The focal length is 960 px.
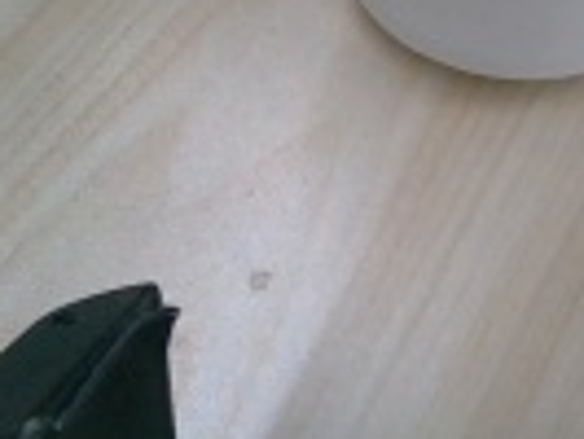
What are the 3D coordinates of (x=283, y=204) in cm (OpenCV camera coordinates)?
(-0.1, -0.2, 15.0)

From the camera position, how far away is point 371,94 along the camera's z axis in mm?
159

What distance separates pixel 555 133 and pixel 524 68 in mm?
12

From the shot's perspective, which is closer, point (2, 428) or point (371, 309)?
point (2, 428)

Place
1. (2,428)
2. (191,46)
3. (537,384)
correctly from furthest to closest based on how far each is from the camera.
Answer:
(191,46), (537,384), (2,428)

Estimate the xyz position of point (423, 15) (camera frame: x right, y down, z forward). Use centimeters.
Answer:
(2.1, -3.1, 14.8)

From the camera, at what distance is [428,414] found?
134 mm

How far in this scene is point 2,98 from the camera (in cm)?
16.0

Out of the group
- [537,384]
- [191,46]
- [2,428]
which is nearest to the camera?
[2,428]

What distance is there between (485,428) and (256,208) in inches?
1.90

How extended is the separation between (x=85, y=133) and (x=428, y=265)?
5.8cm

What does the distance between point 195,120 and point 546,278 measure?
0.200 ft

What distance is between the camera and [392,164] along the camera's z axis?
15.3cm

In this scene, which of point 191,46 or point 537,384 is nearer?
point 537,384

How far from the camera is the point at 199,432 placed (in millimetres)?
134

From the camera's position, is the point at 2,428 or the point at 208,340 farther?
the point at 208,340

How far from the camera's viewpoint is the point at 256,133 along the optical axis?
156 mm

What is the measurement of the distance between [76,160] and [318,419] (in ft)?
0.183

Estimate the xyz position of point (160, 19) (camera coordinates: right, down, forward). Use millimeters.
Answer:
(-21, -33, 166)

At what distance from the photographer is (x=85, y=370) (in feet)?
0.264

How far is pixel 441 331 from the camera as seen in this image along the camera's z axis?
0.457ft

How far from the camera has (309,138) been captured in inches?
6.11
